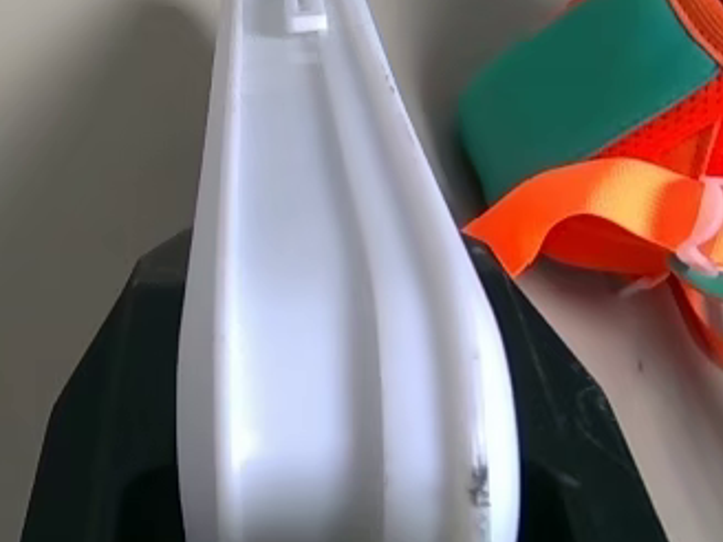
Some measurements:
- Looking at this photo, is the case located at (x=325, y=283) farther from the camera than pixel (x=671, y=203)? True or false?
- false
- Looking at this photo, is pixel (x=243, y=510) farther from the camera than pixel (x=281, y=197)? True or false?
- false
- How far does the camera sit from pixel (x=446, y=485)? A rough figure will do.
- 8 cm
- distance camera pixel (x=170, y=313)
A rough figure will do.
- 9 cm
- How far is pixel (x=433, y=335) from pixel (x=243, y=510)? A rough figure will do.
- 2 cm
- At what distance from the camera does pixel (x=433, y=335) appear? A rough figure will do.
- 8 cm
- At what distance from the camera does pixel (x=439, y=214) appear? A rough figure will do.
- 9 cm
- Based on this photo, what's the distance between pixel (x=281, y=197) and pixel (x=671, y=203)? A rough figure will do.
- 23 cm
